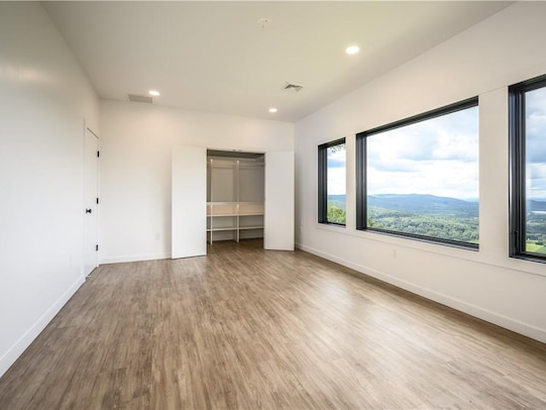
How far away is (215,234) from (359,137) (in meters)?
4.48

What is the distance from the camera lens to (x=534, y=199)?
2.26 metres

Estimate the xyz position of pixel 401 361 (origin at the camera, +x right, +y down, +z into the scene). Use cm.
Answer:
(93, 112, 193)

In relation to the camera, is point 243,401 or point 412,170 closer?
point 243,401

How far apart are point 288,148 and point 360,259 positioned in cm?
326

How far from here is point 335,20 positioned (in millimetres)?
2618

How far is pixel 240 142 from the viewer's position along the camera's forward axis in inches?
239

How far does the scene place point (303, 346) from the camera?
216 centimetres

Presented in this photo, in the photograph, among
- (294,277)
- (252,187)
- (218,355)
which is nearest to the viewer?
(218,355)

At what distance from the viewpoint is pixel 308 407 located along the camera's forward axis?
5.00 ft

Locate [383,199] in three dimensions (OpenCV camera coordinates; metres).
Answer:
(1.66, -0.08, 4.03)

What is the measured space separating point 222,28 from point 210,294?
9.63 feet

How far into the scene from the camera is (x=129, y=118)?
5.24m

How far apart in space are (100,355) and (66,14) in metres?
3.03

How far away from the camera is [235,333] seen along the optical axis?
2.41m

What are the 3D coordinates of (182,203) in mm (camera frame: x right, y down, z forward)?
(-1699, -28, 5396)

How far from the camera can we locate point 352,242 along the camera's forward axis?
442 centimetres

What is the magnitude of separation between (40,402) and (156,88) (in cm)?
414

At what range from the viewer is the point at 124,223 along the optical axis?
5.21 meters

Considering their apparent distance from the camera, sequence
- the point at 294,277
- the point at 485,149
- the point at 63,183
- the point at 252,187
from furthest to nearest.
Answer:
the point at 252,187 > the point at 294,277 > the point at 63,183 > the point at 485,149

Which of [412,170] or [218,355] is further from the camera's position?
[412,170]

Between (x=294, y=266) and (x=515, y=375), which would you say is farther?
(x=294, y=266)

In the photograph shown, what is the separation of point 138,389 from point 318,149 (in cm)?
471
